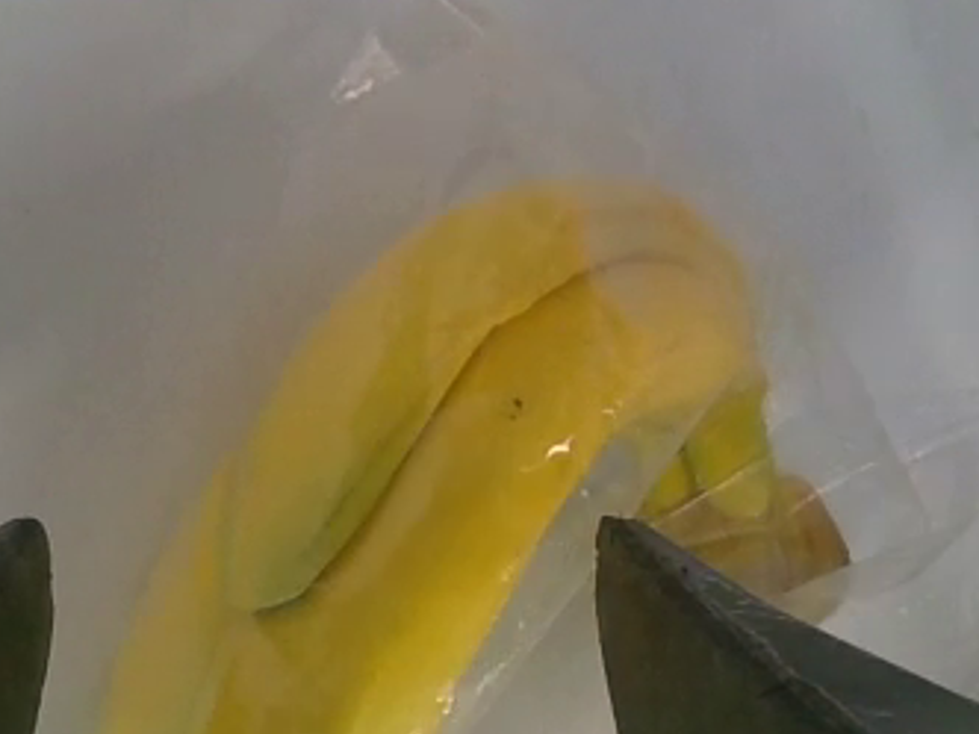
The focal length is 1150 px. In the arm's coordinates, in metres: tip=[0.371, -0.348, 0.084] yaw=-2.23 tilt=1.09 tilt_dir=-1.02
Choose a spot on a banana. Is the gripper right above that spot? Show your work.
Banana: at (334, 697)
Going straight down, the gripper lands at: (234, 546)
Error right in the picture ≈ 0.008 m
Error up in the picture ≈ -0.020 m
Picture right, in the arm's axes = (cos(yaw), sin(yaw)) = (cos(-2.23), sin(-2.23)) = (-0.612, -0.790)
Picture up, in the arm's axes = (-sin(yaw), cos(yaw)) = (0.790, -0.612)
Move = error right × picture right + error up × picture up = 0.008 × (-0.612, -0.790) + (-0.020) × (0.790, -0.612) = (-0.021, 0.006) m
Target = tip + move = (0.371, -0.348) + (-0.021, 0.006) = (0.350, -0.342) m
Length of the move = √((-0.021)² + 0.006²) = 0.022 m
Lined up (within 0.02 m)? 0.022 ≥ 0.02, so no
